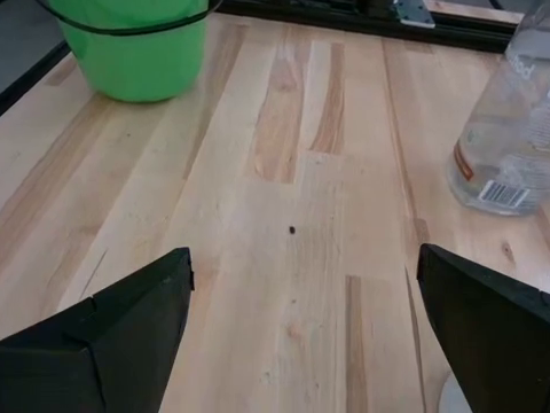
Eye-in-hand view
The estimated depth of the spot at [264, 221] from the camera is 0.286 m.
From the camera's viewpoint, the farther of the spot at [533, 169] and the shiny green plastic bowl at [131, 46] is the shiny green plastic bowl at [131, 46].
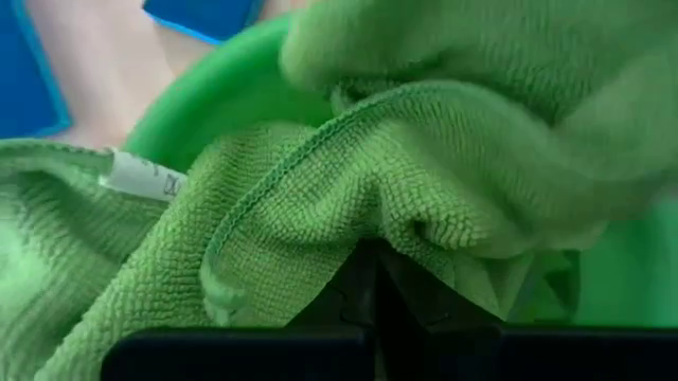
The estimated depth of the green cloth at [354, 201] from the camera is 0.090 m.
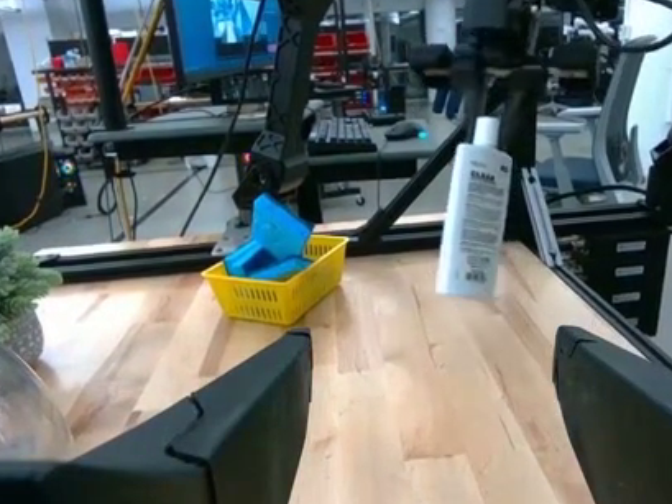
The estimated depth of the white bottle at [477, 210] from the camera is 0.504 m.
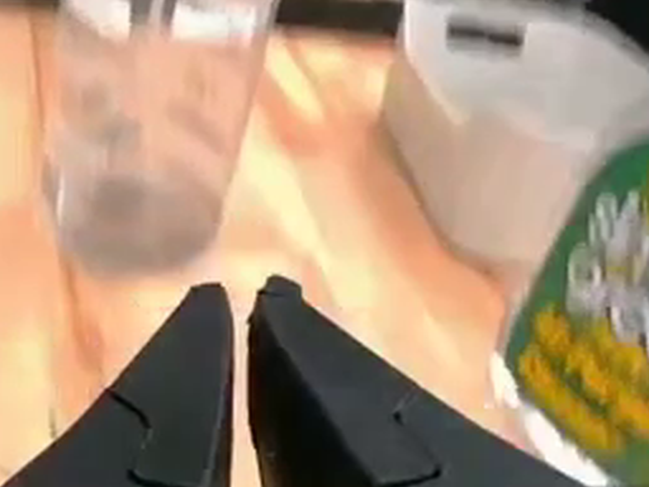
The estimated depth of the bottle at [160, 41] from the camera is 0.287 m.
